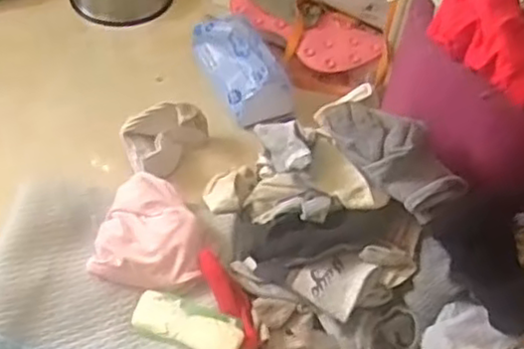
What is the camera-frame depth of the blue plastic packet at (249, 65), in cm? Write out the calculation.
Edge pixels: (209, 19), (277, 121)
Actual size parallel to the image plane ≈ 17.5 cm
Apparent size = sqrt((277 - 209)^2 + (121 - 19)^2) = 123 px
Focal length ≈ 690 px
Distance = focal length * actual size / apparent size = 690 * 17.5 / 123 = 98.2 cm
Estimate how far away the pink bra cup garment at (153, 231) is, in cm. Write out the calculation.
Edge pixels: (166, 180), (130, 287)
Actual size parallel to the image plane ≈ 12.8 cm
Apparent size = sqrt((166 - 130)^2 + (287 - 180)^2) = 113 px
Distance = focal length * actual size / apparent size = 690 * 12.8 / 113 = 78.2 cm
